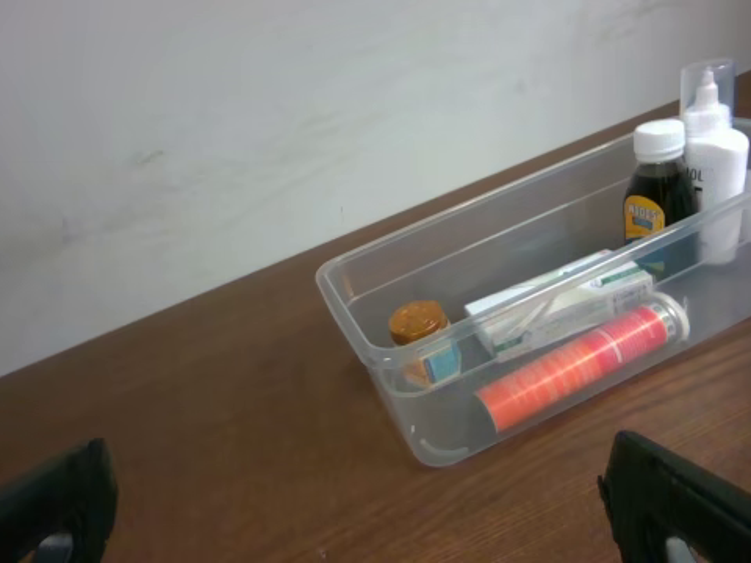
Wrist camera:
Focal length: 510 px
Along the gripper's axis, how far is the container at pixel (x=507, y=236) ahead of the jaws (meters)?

0.295 meters or so.

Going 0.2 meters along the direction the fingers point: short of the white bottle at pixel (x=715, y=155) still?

Yes.

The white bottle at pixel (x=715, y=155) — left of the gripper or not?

No.

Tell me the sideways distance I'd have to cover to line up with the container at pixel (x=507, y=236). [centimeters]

Roughly 11.1 centimeters right for the container at pixel (x=507, y=236).

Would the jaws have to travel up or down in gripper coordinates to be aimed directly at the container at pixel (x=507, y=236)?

For pointing at the container at pixel (x=507, y=236), the required vertical shift in the tool frame is down.

